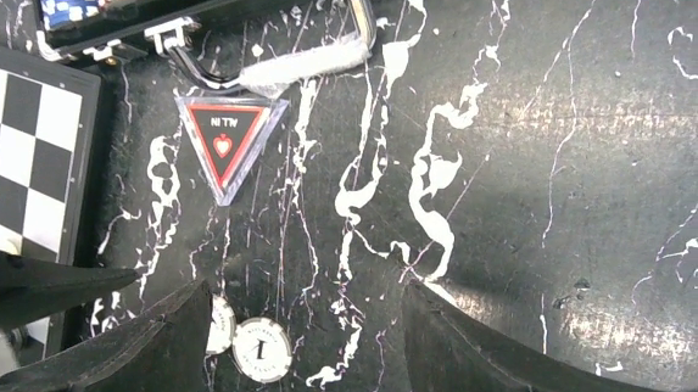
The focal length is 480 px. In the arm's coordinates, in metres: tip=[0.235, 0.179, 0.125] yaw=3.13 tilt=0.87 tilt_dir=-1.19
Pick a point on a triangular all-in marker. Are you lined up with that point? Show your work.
Triangular all-in marker: pixel (228, 128)
Spot straight below the gripper: (393, 251)
Error right in the picture: about -0.094 m
Error up in the picture: about 0.067 m
Picture right, in the arm's axes = (cos(yaw), sin(yaw)) = (cos(3.13), sin(3.13)) = (-1.000, 0.012)
Picture up, in the arm's axes = (-sin(yaw), cos(yaw)) = (-0.012, -1.000)
Move = error right * picture right + error up * picture up = -0.094 * (-1.000, 0.012) + 0.067 * (-0.012, -1.000) = (0.093, -0.068) m
Target = tip + move = (0.235, 0.179) + (0.093, -0.068) = (0.328, 0.111) m
Distance to move = sqrt(0.093^2 + (-0.068)^2) = 0.115 m
Lined up (within 0.02 m)? 0.115 >= 0.02, so no
